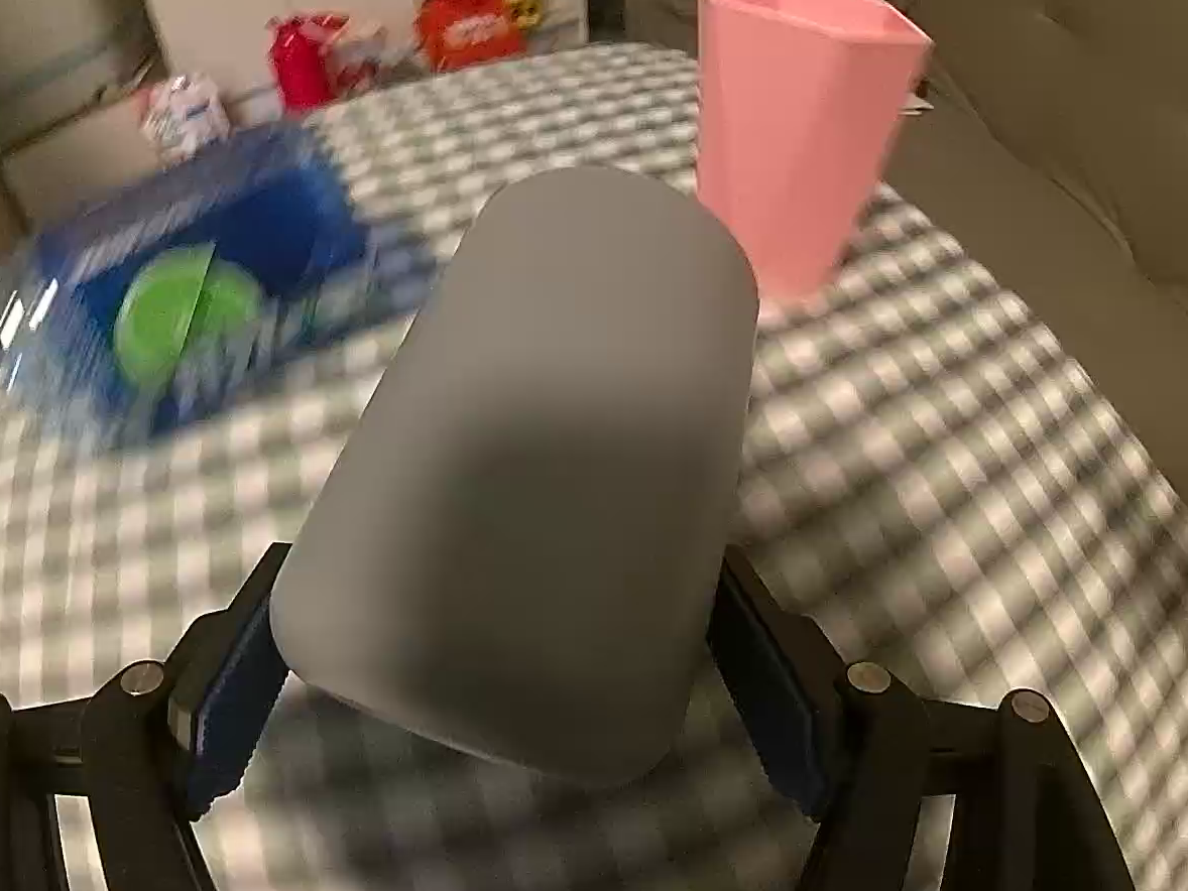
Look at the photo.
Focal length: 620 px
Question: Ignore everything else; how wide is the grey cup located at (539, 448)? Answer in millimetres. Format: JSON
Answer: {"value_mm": 59}

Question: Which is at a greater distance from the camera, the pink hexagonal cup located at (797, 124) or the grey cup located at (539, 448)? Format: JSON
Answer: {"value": "pink hexagonal cup"}

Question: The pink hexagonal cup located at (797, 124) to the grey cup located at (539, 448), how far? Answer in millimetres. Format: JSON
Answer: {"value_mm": 112}

